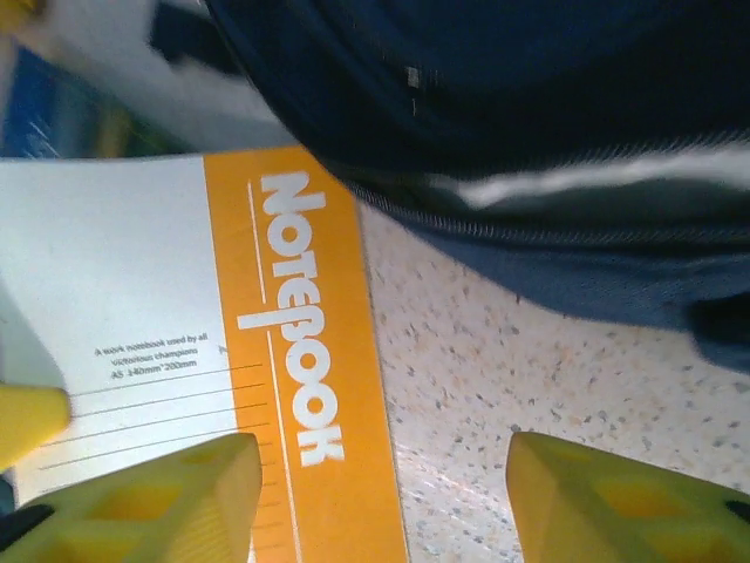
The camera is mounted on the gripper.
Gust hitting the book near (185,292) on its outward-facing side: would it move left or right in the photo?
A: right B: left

A

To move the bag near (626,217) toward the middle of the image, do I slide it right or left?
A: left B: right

A

